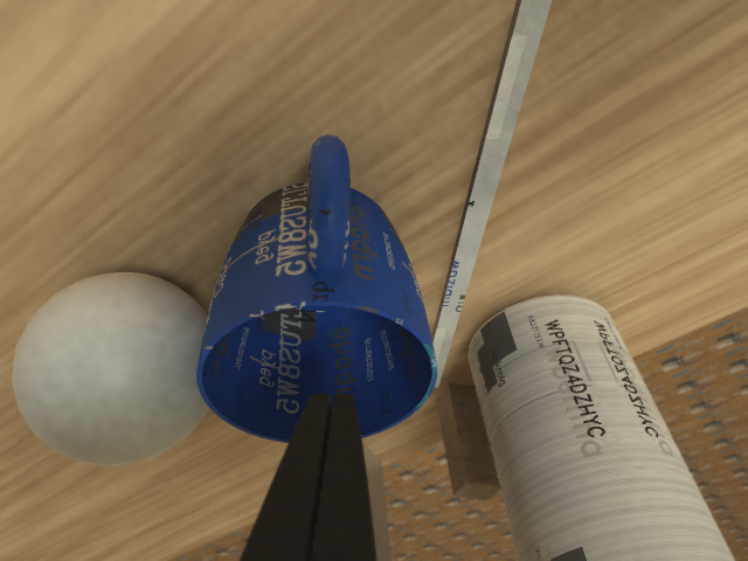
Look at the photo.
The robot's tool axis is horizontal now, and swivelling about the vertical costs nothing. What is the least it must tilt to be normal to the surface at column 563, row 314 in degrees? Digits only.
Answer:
0
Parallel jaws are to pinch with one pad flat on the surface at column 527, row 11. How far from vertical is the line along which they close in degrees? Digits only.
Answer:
0
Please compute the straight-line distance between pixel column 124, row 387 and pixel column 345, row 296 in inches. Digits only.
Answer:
3.0
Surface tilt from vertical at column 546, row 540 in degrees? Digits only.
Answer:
0
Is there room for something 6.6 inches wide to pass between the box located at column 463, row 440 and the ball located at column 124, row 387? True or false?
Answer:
False
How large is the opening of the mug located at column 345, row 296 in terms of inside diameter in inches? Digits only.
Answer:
2.7
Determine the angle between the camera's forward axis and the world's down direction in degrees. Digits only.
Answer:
44
